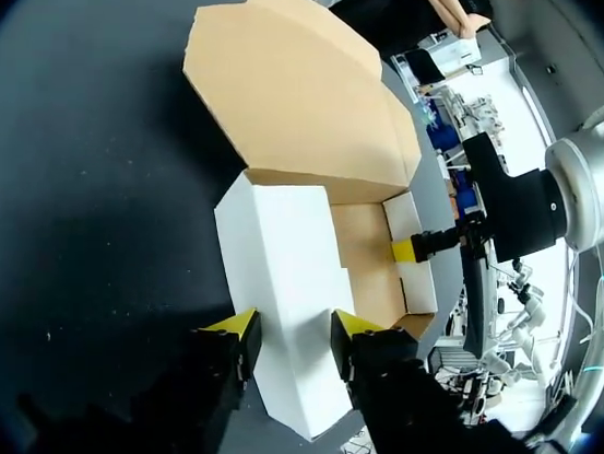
The surface at <475, 241> — depth?
[A] 152 millimetres
[B] 272 millimetres
Answer: [A] 152 millimetres
Can you measure the surface at <270, 146> to the surface at <422, 143>?
[A] 138 millimetres
[B] 264 millimetres
[C] 962 millimetres
[D] 504 millimetres
Answer: [D] 504 millimetres
Distance of the surface at <439, 120> from the lens?
[A] 1335 millimetres
[B] 2152 millimetres
[C] 828 millimetres
[D] 3469 millimetres
Answer: [D] 3469 millimetres
Say the depth of the surface at <417, 287>.
[A] 345 millimetres
[B] 223 millimetres
Answer: [B] 223 millimetres
Compare the depth of the surface at <431, 130> and the surface at <270, 146>. Which is farther?
[A] the surface at <431, 130>
[B] the surface at <270, 146>
Answer: [A] the surface at <431, 130>
What's the camera depth reading for the surface at <329, 379>?
[A] 66 millimetres
[B] 103 millimetres
Answer: [B] 103 millimetres
